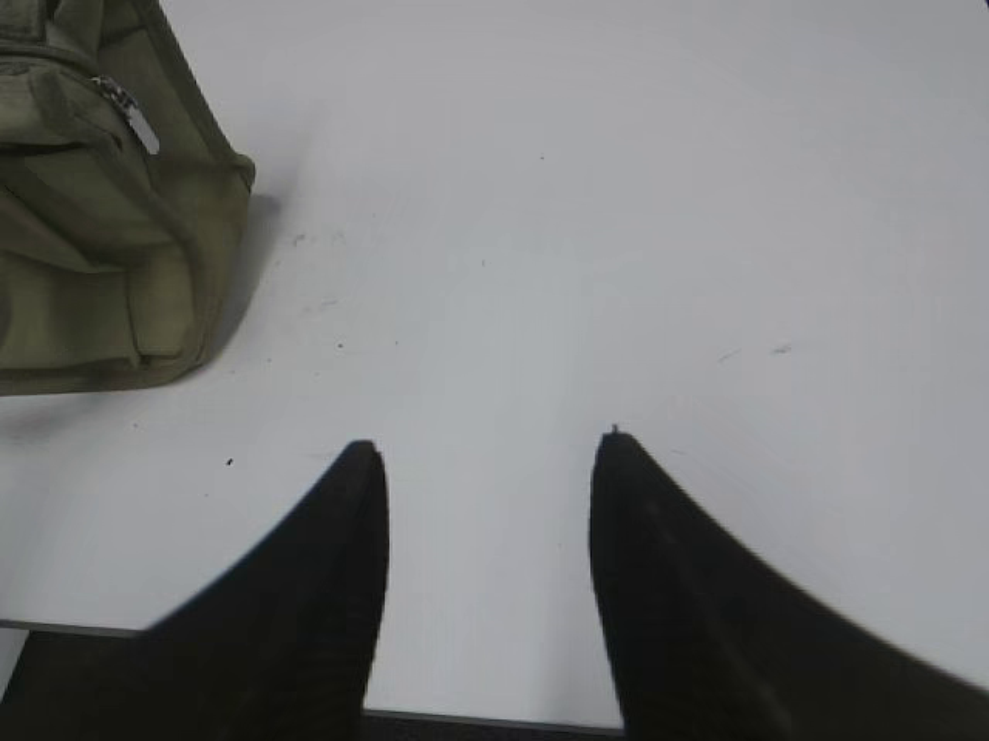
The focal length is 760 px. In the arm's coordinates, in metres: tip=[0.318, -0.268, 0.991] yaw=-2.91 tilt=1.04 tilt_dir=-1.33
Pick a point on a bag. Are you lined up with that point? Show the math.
Bag: at (125, 186)
Where the gripper would land if it went straight down: (495, 724)
Gap right in the image ≈ -0.160 m
Gap up in the image ≈ 0.206 m
Image right, in the arm's axes = (cos(yaw), sin(yaw)) = (cos(-2.91), sin(-2.91)) = (-0.973, -0.230)
Image up, in the arm's axes = (-sin(yaw), cos(yaw)) = (0.230, -0.973)
Move = gap right × image right + gap up × image up = -0.160 × (-0.973, -0.230) + 0.206 × (0.230, -0.973) = (0.203, -0.164) m
Target = tip + move = (0.318, -0.268) + (0.203, -0.164) = (0.521, -0.432) m
Length of the move = √(0.203² + (-0.164)²) = 0.261 m
Lined up (within 0.02 m)? 0.261 ≥ 0.02, so no
